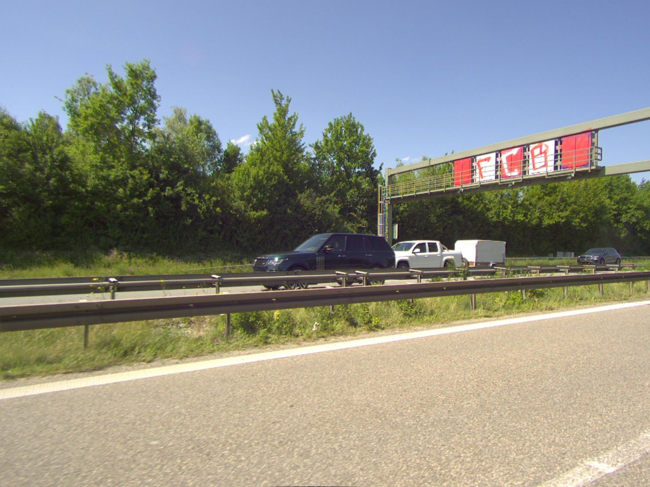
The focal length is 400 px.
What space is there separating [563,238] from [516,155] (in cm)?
3577

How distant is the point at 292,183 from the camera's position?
35.7 m

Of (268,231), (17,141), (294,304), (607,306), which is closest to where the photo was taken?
(294,304)

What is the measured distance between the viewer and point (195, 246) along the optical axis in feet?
95.6

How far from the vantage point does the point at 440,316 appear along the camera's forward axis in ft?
26.0

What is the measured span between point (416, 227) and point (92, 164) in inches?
1105

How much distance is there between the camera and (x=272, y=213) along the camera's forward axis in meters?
32.9

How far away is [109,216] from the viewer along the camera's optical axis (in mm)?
26467

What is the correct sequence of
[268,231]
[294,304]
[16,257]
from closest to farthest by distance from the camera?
[294,304]
[16,257]
[268,231]

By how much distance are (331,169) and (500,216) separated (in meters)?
20.5

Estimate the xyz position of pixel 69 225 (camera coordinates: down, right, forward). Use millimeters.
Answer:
(-1151, -16412, 25345)

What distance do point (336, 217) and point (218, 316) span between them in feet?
91.9

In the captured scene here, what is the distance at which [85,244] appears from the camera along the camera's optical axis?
2567 centimetres

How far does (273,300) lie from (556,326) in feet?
16.5

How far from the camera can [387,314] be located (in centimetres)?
787

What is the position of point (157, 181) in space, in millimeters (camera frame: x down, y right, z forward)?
(-4153, -11724, 27639)

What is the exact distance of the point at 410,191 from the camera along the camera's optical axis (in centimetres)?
3342

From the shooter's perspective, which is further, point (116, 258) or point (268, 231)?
point (268, 231)

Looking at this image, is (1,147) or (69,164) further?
(69,164)

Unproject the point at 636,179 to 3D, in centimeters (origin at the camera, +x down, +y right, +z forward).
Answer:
(-1023, 5134, 6716)

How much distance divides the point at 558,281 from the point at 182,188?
24381 mm

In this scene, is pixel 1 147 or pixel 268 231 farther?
pixel 268 231

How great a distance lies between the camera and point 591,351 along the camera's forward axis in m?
5.62
